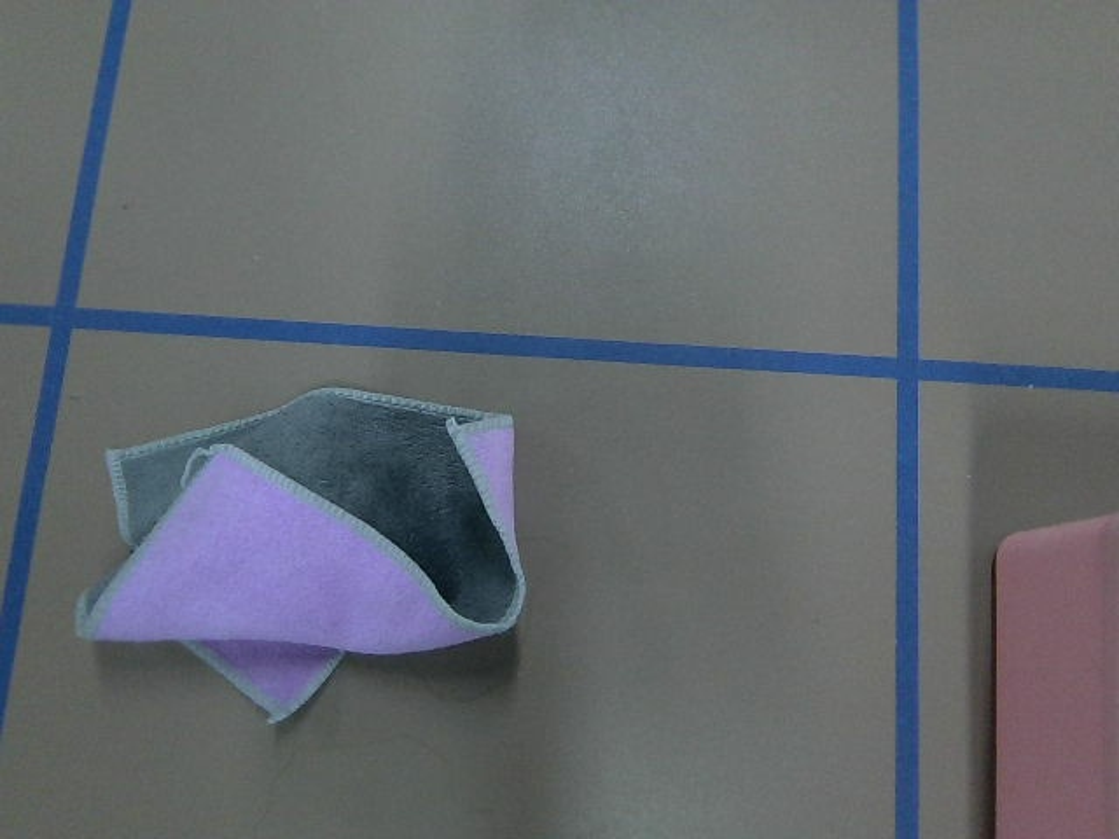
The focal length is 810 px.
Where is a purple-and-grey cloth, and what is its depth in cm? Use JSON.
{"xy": [320, 528], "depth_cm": 32.5}
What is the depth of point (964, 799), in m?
0.349
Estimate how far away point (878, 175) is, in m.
0.395
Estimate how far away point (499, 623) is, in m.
0.316
